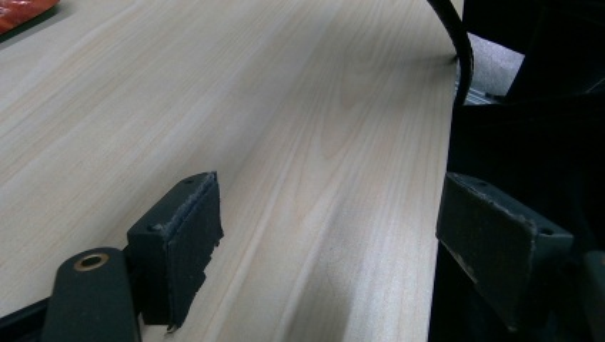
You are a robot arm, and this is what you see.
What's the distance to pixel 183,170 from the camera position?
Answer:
Around 14.9cm.
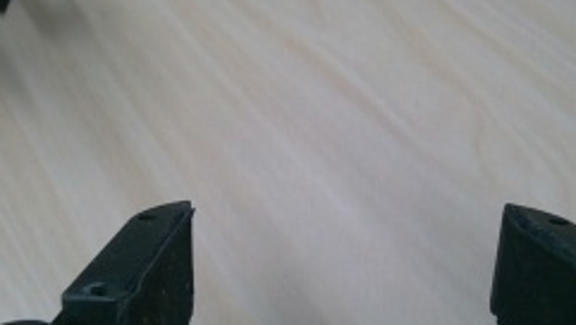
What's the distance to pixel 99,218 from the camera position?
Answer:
Around 18.3cm.
